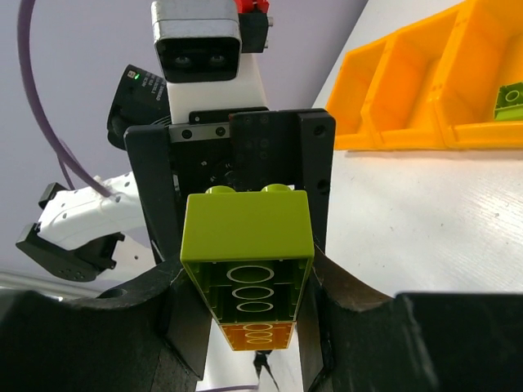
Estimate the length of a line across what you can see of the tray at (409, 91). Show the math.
Physical span ≈ 18.5 cm
Edges: (424, 19), (424, 149)
Apparent span = 149 - 19 = 130 px
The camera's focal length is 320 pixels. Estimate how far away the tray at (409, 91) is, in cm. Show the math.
Depth = focal length * physical span / apparent span = 320 * 18.5 / 130 = 45.5 cm
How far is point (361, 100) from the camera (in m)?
0.607
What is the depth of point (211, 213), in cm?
9.0
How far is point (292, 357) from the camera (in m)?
0.551
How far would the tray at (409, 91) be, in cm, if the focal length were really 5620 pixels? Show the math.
Depth = focal length * physical span / apparent span = 5620 * 18.5 / 130 = 799.8 cm
